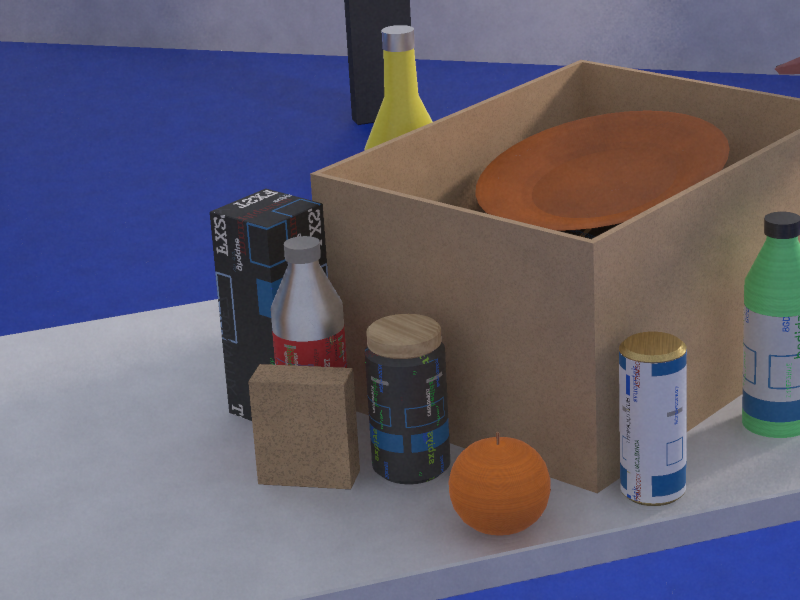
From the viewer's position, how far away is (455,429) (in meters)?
1.691

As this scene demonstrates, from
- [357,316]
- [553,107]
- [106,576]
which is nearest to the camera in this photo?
[106,576]

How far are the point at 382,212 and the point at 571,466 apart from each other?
266 millimetres

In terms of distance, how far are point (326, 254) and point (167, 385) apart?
0.226 meters

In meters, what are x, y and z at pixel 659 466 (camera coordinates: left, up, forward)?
(-0.206, -0.132, 1.563)

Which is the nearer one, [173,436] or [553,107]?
[173,436]

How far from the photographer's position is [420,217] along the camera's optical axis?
1633 mm

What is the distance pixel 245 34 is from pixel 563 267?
3.919m

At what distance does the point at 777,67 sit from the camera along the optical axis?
203.1 cm

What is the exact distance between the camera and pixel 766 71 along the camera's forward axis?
194.37 inches

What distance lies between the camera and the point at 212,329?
6.410ft

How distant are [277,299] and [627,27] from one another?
350.0 centimetres

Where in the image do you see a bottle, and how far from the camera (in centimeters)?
(773, 332), 164.1 centimeters

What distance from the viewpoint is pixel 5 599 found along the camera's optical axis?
1.503m

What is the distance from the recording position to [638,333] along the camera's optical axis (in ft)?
5.144

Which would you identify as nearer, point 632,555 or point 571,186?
point 632,555

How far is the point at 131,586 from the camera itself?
1511mm

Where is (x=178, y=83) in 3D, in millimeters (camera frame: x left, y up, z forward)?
(580, 566, 5141)

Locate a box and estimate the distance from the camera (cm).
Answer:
(304, 426), 161.9 cm
